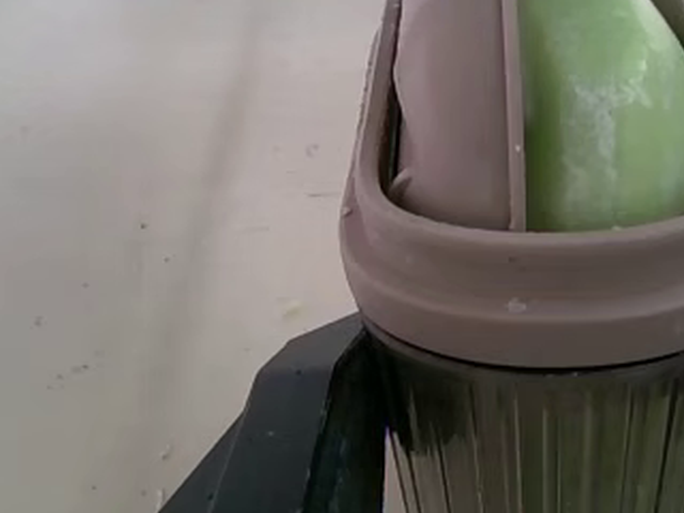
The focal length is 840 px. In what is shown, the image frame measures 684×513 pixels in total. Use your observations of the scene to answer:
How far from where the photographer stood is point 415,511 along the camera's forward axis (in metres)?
0.10

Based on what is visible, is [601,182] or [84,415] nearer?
[601,182]

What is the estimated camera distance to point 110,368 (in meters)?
0.19

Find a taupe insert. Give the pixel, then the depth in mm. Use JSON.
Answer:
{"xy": [454, 54], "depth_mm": 79}

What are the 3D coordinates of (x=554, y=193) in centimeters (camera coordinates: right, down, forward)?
(1.9, -0.6, 7.2)

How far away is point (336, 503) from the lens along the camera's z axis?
0.219ft

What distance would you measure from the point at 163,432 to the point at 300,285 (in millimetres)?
46

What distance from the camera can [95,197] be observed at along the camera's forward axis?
0.803 ft

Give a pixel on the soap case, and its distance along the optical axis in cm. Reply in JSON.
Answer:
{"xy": [550, 479], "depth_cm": 8.0}

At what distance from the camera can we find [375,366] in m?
0.09

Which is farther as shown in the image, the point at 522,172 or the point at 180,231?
the point at 180,231

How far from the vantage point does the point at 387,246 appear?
7.3cm

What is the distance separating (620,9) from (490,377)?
0.127 feet

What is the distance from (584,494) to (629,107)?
0.125ft

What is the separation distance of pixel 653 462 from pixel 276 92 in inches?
8.42

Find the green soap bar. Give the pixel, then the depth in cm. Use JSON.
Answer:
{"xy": [612, 99], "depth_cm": 7.4}

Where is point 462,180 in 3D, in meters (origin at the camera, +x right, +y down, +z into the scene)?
(0.011, -0.007, 0.074)

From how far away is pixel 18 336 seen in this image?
0.21m

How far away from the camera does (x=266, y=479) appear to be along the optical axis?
0.213ft

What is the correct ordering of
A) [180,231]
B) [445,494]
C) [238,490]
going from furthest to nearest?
[180,231], [445,494], [238,490]
